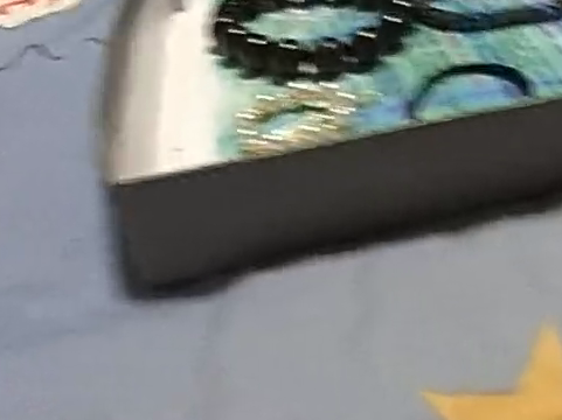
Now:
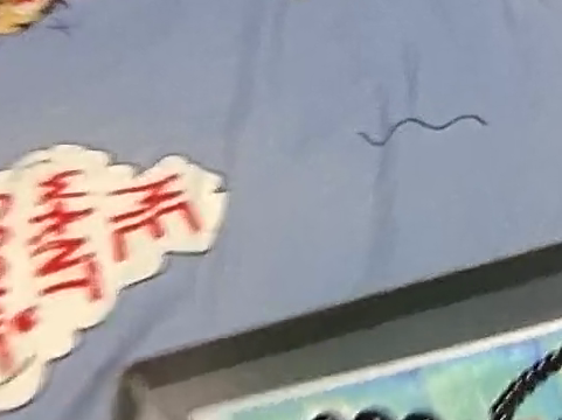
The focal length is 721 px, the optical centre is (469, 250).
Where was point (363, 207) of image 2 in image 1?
out of view
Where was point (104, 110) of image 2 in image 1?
out of view
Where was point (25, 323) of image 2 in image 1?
out of view
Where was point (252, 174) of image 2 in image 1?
out of view
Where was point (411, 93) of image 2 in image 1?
out of view
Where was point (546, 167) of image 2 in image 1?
out of view
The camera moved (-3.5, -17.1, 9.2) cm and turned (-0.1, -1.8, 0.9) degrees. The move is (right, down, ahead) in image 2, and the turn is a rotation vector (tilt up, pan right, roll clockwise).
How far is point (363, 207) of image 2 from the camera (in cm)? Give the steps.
Match in image 1: out of view, so can't triangulate
Depth ≈ 28.8 cm
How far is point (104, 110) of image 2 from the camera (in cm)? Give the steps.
Match in image 1: out of view, so can't triangulate
Depth ≈ 34.3 cm
